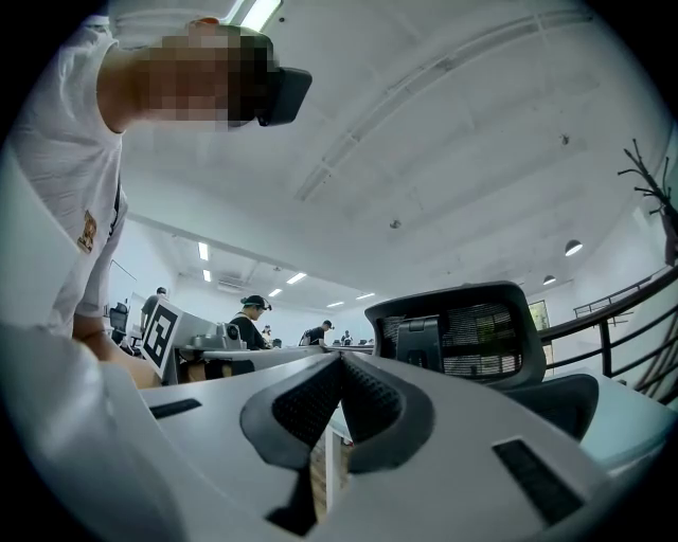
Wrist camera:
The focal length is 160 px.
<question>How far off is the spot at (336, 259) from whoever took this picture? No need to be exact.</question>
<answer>about 404 cm</answer>
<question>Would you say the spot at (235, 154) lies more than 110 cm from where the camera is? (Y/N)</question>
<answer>Y</answer>
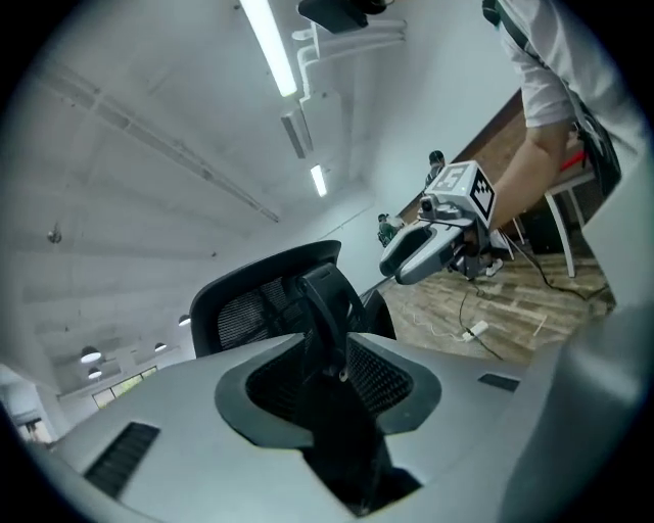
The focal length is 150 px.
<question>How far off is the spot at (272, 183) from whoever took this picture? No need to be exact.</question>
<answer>about 426 cm</answer>
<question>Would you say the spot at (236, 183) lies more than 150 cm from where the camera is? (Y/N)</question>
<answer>Y</answer>
